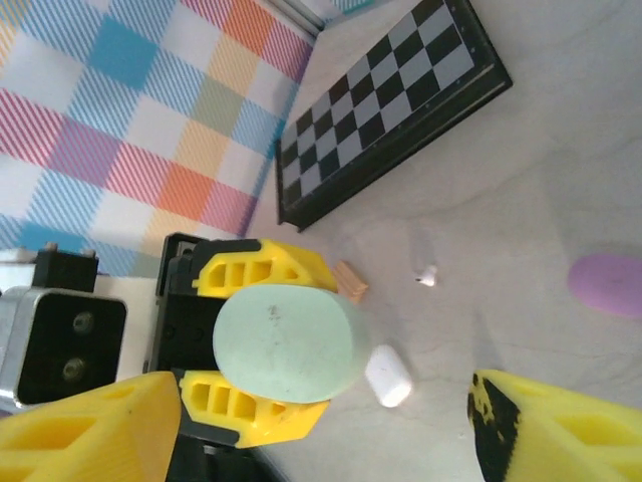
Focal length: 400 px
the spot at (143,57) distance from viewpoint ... 66.4 cm
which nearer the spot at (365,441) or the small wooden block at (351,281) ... the spot at (365,441)
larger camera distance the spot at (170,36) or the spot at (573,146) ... the spot at (170,36)
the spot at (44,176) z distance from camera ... 61.0 cm
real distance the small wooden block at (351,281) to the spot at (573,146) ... 27.0 cm
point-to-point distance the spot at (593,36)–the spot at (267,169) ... 59.7 cm
